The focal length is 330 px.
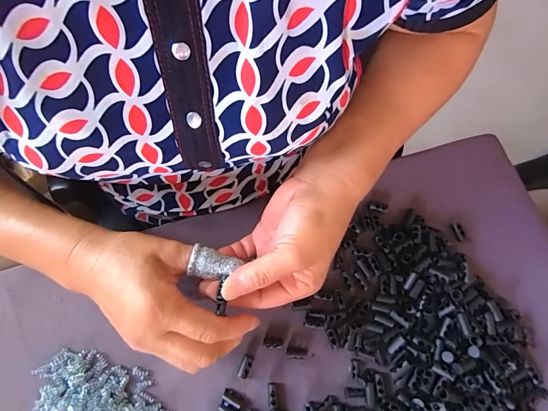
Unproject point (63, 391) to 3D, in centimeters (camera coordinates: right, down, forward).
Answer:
(-18.1, 16.0, 27.3)

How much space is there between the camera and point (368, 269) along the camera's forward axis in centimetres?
31.8

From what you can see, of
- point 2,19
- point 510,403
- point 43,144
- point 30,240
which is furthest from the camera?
point 510,403

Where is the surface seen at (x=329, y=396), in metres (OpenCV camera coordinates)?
(0.047, 0.165, 0.288)

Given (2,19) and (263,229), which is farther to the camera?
(263,229)

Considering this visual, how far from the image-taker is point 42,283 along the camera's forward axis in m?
0.302

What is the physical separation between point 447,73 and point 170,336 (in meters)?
0.303

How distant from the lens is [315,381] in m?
0.295

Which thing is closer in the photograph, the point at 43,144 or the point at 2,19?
the point at 2,19

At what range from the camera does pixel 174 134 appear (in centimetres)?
22.2

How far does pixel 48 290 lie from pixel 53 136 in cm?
17.2

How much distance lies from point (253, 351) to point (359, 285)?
11.6cm

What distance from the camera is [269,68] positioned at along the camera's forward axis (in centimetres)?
19.8

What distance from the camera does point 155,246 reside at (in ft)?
0.789

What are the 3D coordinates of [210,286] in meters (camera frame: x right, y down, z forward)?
(-0.047, 0.060, 0.240)

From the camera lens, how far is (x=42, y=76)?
0.602 feet

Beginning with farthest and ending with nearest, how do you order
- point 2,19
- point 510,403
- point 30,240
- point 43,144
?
point 510,403 > point 30,240 > point 43,144 > point 2,19

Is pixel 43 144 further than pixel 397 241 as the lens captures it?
No

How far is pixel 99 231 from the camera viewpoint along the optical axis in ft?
0.808

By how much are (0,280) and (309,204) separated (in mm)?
303

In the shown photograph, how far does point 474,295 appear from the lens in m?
0.307

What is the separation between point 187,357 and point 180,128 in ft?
0.516

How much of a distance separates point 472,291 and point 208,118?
0.275 meters
